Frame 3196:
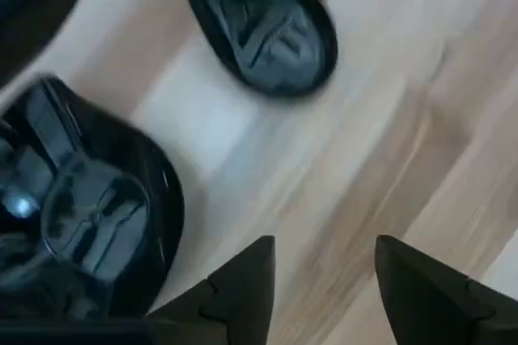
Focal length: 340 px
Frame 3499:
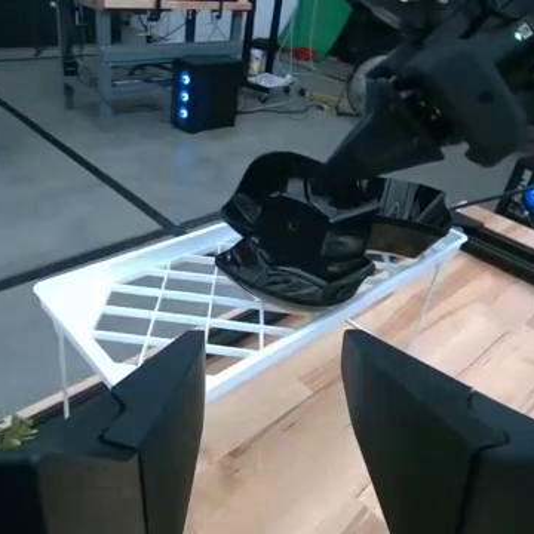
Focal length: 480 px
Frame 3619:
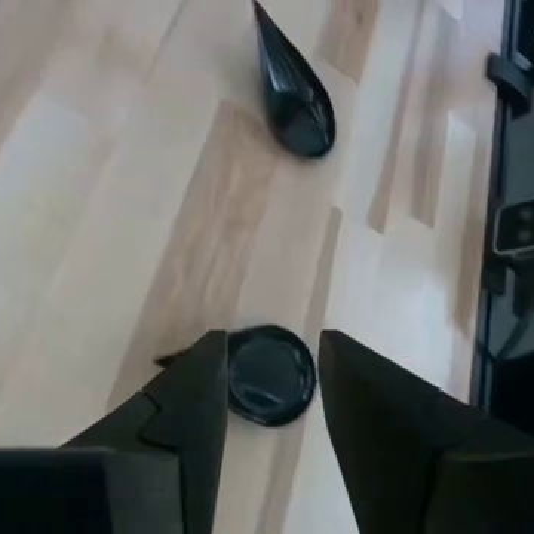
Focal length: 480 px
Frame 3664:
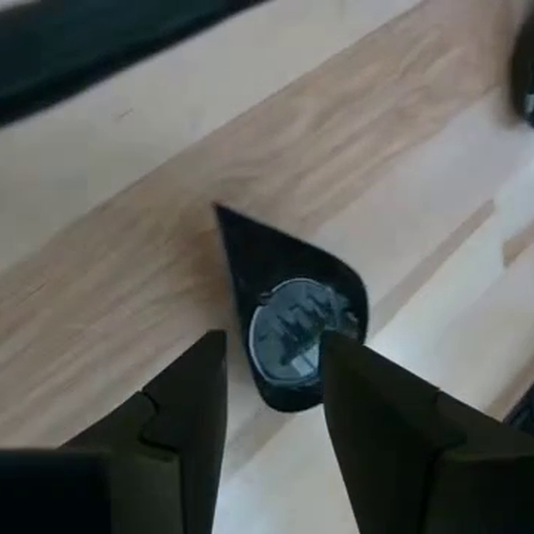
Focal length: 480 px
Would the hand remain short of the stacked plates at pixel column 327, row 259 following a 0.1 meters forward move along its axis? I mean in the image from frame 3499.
yes

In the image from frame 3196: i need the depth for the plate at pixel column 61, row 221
0.14 meters

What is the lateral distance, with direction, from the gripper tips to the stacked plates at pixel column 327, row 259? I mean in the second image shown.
0.06 meters right

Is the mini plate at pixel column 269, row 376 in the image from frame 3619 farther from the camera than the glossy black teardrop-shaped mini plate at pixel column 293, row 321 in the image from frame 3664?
yes

